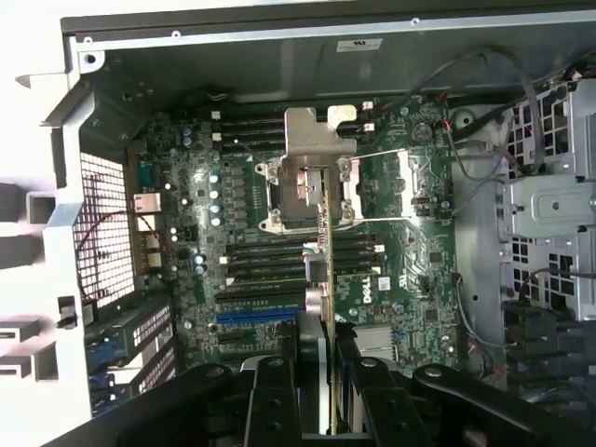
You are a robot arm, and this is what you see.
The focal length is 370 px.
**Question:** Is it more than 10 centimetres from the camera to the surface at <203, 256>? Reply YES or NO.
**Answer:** YES

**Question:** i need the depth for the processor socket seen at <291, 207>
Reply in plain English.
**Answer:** Maybe 35.7 centimetres.

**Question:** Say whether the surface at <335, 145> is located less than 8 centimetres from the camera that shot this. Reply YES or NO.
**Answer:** NO

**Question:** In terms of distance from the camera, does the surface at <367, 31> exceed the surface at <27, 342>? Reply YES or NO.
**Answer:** NO

